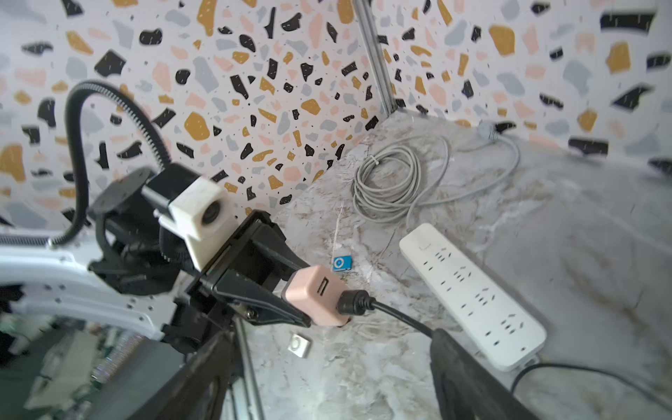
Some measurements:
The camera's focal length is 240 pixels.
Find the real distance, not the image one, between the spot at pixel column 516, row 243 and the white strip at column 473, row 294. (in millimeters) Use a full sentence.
As the crow flies, the spot at pixel column 516, row 243 to the white strip at column 473, row 294 is 124 millimeters.

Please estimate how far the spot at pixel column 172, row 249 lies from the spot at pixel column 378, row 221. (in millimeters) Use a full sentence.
The segment joining the spot at pixel column 172, row 249 and the spot at pixel column 378, row 221 has a length of 411 millimeters.

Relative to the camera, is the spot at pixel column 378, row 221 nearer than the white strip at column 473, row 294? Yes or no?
no

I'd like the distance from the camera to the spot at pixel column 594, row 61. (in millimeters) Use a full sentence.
The photo places the spot at pixel column 594, row 61 at a depth of 361 millimeters.

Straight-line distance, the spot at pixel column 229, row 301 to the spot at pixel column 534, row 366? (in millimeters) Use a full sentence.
distance from the spot at pixel column 229, row 301 to the spot at pixel column 534, row 366 is roughly 381 millimeters

